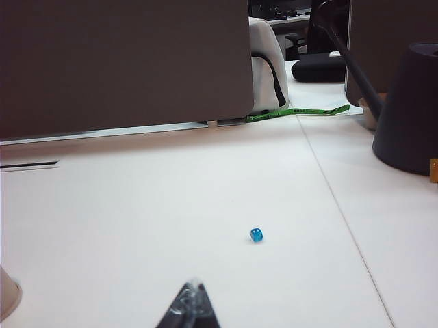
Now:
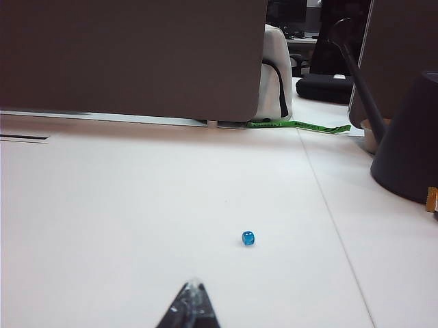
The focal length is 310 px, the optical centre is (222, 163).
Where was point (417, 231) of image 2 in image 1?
[422, 204]
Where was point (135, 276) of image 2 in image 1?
[154, 286]
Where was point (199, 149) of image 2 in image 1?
[202, 151]
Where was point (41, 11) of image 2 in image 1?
[31, 42]
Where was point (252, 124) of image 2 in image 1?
[251, 117]
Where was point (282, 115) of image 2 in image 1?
[280, 105]
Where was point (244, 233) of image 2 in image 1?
[252, 230]
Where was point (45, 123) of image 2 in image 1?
[53, 147]
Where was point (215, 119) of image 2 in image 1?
[213, 119]
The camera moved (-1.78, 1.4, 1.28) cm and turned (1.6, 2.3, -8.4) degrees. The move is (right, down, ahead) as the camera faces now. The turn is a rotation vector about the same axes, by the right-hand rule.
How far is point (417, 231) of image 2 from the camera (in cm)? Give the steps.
Match in image 1: (422, 204)
Lens distortion: small
With the camera's turn undone = (422, 204) rotated by (-1.6, -2.3, 8.4) degrees = (397, 239)
Shift in x = 397 - 417 = -20 px
Pixels from centre = 397 - 222 = 175 px
Depth = (focal length · move right - pixels from centre · move ahead) / shift = (310 · (-1.78) - 175 · 1.28) / (-20) = (-551.8 - 224) / (-20) = -775.8 / (-20) = 38.8 cm
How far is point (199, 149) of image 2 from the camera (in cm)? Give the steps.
Match in image 1: (202, 151)
Lens distortion: small
With the camera's turn undone = (202, 151) rotated by (-1.6, -2.3, 8.4) degrees = (191, 156)
Shift in x = 191 - 199 = -8 px, too small to triangulate
Depth ≈ 60.3 cm
